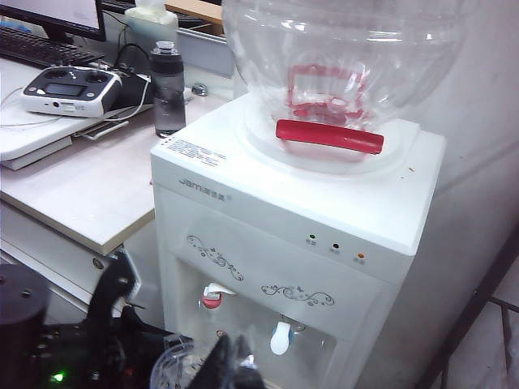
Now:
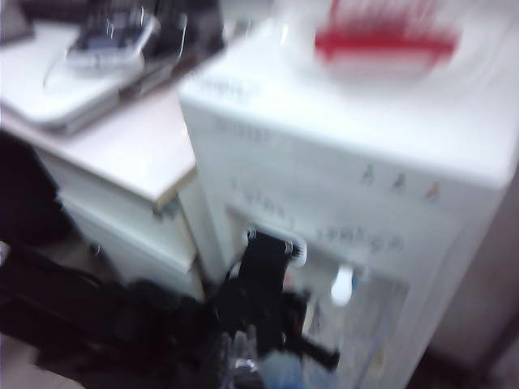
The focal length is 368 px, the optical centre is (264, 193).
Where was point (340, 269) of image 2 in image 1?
[279, 323]
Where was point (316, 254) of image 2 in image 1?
[257, 308]
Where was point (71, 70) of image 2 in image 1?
[26, 108]
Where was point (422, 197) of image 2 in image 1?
[352, 262]
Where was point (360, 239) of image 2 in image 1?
[299, 297]
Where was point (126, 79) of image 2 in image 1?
[83, 123]
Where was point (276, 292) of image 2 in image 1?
moved
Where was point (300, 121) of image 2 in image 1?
[258, 190]
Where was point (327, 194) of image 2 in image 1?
[275, 254]
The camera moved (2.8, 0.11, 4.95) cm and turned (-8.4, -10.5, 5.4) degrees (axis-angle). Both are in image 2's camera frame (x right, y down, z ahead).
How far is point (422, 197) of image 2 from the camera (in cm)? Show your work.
Match in image 1: (352, 262)
Lens distortion: small
With the camera's turn undone = (352, 262) rotated by (8.4, 10.5, -5.4) degrees = (429, 198)
Parallax in x = 429 − 422 = 7 px, too small to triangulate
Estimated depth ≈ 27.9 cm
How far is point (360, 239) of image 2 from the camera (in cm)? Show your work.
Match in image 1: (299, 297)
Lens distortion: small
With the camera's turn undone = (299, 297) rotated by (8.4, 10.5, -5.4) degrees = (374, 236)
Parallax in x = 374 − 360 = 14 px
Pixels from centre = 374 − 264 = 110 px
Depth = (focal length × move right − pixels from centre × move ahead) ÷ parallax = (368 × 2.8 − 110 × 4.95) ÷ 14 = (1030.4 − 544.5) ÷ 14 = 485.9 ÷ 14 = 34.7 cm
